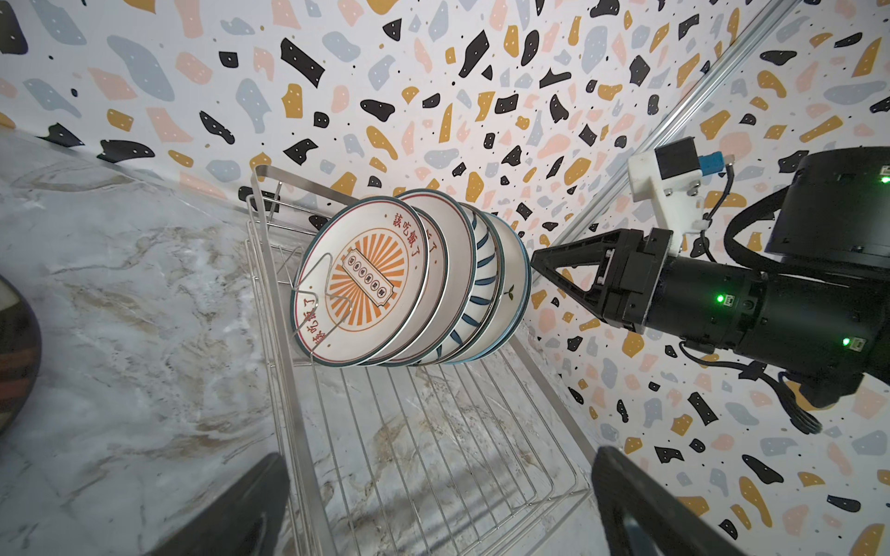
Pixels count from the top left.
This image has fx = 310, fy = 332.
To avoid the plate located at (363, 269), does the gripper go right or left?
right
In a straight line, is the dish rack located at (431, 464) within 20 cm of where the gripper's fingertips are?
No
Does the gripper undershoot the plate located at (363, 269) with its fingertips when it advances 20 cm in its pointing direction?
Yes
On the screen, to get to the dish rack located at (431, 464), which vertical direction does the plate located at (363, 269) need to take?
down
